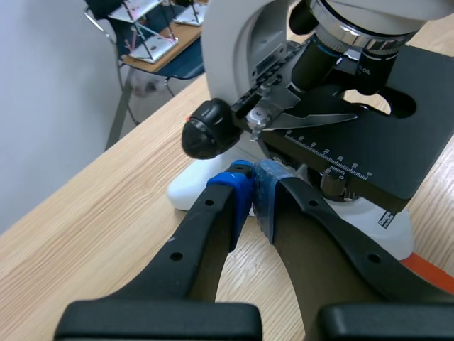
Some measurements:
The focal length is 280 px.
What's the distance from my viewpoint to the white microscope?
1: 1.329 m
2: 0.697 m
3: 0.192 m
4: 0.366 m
3
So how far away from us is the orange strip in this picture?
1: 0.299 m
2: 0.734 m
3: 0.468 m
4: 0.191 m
1
